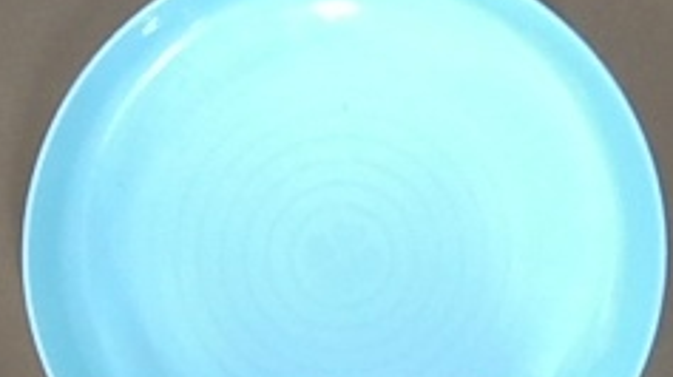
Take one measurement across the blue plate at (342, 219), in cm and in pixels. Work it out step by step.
True size ≈ 18.4 cm
Edge pixels: (52, 129), (651, 342)
Size in pixels = √((651 − 52)² + (342 − 129)²) = 636 px
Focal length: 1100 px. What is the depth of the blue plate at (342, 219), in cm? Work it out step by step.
Depth = focal length × true size ÷ size in pixels = 1100 × 18.4 ÷ 636 = 31.8 cm
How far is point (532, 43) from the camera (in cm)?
31.5
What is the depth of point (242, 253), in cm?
33.3
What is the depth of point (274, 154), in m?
0.327
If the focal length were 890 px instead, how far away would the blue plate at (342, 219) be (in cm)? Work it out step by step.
Depth = focal length × true size ÷ size in pixels = 890 × 18.4 ÷ 636 = 25.7 cm
